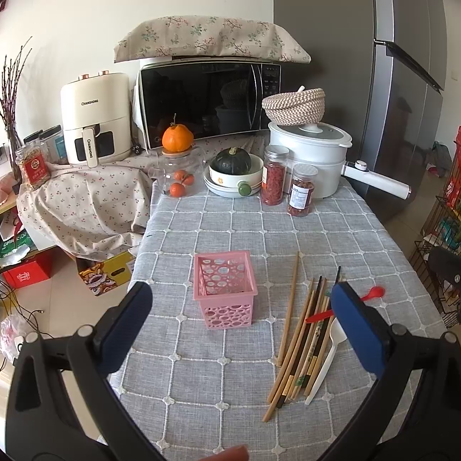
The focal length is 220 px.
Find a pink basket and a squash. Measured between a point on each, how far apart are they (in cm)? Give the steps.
Pink basket: at (223, 301), depth ≈ 25.4 cm
Squash: at (233, 160), depth ≈ 54.6 cm
Difference across the image ≈ 25.6 cm
Depth difference = 54.6 - 25.4 = 29.2 cm
Straight-line distance = sqrt(difference across the image^2 + depth difference^2) = sqrt(25.6^2 + 29.2^2) = 38.8 cm
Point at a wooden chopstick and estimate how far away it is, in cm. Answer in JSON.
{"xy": [292, 290], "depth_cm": 35.5}
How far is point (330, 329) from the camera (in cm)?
28.9
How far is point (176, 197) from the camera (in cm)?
57.6
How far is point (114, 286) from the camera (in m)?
0.68
